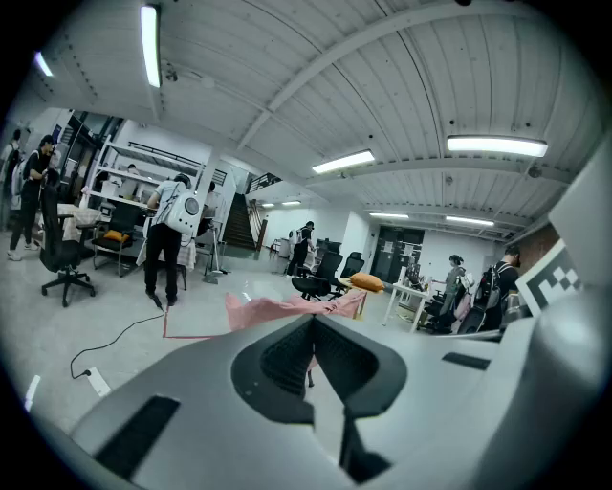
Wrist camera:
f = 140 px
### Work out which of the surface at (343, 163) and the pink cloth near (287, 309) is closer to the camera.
pink cloth near (287, 309)

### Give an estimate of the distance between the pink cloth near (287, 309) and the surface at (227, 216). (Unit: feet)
17.1

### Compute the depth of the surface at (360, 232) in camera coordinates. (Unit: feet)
15.7

